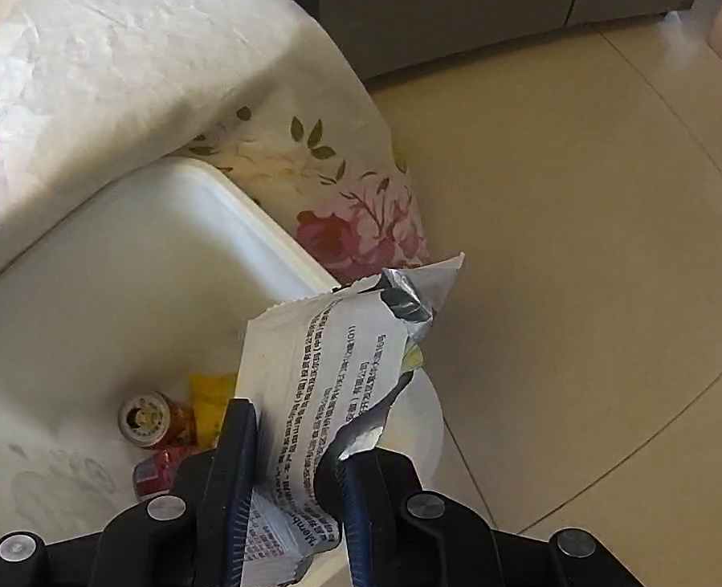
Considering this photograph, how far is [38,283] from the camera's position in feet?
0.762

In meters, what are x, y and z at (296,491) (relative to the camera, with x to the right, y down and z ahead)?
(-0.014, 0.045, 0.105)

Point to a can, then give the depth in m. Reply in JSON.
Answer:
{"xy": [141, 413], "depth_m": 0.370}

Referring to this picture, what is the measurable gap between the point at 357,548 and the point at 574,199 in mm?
574

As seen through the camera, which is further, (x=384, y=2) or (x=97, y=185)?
(x=384, y=2)

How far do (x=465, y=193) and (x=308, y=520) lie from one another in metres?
0.495

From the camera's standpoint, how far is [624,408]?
0.470 meters

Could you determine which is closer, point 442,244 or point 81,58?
point 81,58

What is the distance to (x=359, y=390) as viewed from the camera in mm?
105

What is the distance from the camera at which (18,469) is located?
0.240 m

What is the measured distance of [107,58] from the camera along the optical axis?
22.0cm

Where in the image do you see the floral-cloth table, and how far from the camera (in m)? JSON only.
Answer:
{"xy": [99, 43], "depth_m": 0.226}

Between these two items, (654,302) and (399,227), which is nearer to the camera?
(399,227)

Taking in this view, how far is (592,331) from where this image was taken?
1.641ft

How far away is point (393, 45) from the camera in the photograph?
20.55 inches

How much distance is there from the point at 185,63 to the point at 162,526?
8.58 inches

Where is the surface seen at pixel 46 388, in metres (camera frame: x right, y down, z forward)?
(-0.221, 0.069, 0.296)

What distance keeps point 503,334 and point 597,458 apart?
0.167 m

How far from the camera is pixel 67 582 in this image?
0.193 ft
